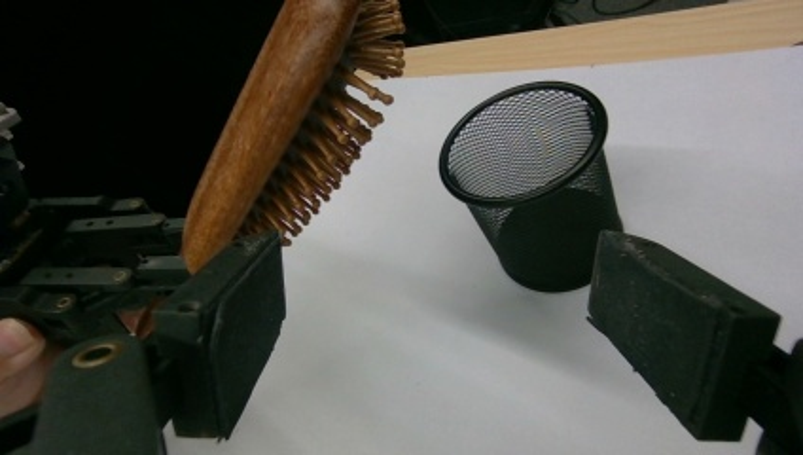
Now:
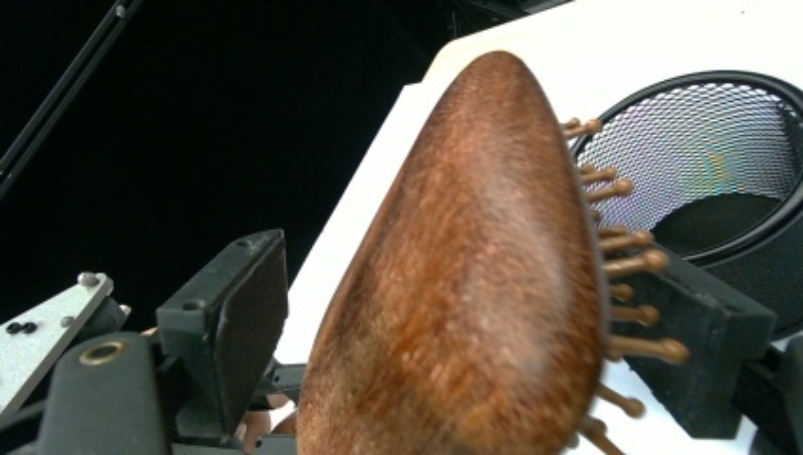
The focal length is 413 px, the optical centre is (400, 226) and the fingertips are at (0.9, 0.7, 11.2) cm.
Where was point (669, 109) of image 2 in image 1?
[522, 103]
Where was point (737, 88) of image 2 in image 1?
[566, 94]
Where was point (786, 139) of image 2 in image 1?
[590, 132]
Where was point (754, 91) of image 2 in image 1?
[575, 98]
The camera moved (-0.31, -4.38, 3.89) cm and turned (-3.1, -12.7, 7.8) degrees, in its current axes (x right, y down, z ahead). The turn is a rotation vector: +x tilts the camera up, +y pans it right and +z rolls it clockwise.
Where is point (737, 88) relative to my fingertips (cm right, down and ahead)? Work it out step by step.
Match in image 1: (566, 94)
Lens distortion: small
Without the rotation = (566, 94) rotated by (3.1, 12.7, -7.8) degrees = (665, 19)
Shift in x = 665 − 737 = -72 px
Pixels from centre = 665 − 400 = 265 px
Depth = (focal length × move right − pixels from centre × move ahead) ÷ shift = (413 × (-0.31) − 265 × 3.89) ÷ (-72) = (-128.03 − 1030.85) ÷ (-72) = -1158.88 ÷ (-72) = 16.1 cm
Right of the camera ≈ 13.3 cm
Down from the camera ≈ -5.5 cm
From the fingertips = (right, down, depth) − fingertips = (13.3, -5.5, 16.1) − (0.9, 0.7, 11.2) = (12.4, -6.2, 4.9) cm
Is that point where the fingertips would close? no
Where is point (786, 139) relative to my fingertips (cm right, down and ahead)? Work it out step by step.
Match in image 1: (590, 132)
Lens distortion: small
Without the rotation = (590, 132) rotated by (3.1, 12.7, -7.8) degrees = (701, 57)
Shift in x = 701 − 786 = -85 px
Pixels from centre = 701 − 400 = 301 px
Depth = (focal length × move right − pixels from centre × move ahead) ÷ shift = (413 × (-0.31) − 301 × 3.89) ÷ (-85) = (-128.03 − 1170.89) ÷ (-85) = -1298.92 ÷ (-85) = 15.3 cm
Right of the camera = (x − centre x) × depth ÷ focal length = (786 − 400) × 15.3 ÷ 413 = 14.3 cm
Down from the camera = (y − centre y) × depth ÷ focal length = (139 − 226) × 15.3 ÷ 413 = -3.2 cm
From the fingertips = (right, down, depth) − fingertips = (14.3, -3.2, 15.3) − (0.9, 0.7, 11.2) = (13.4, -3.9, 4.1) cm
Is that point where the fingertips would close? no
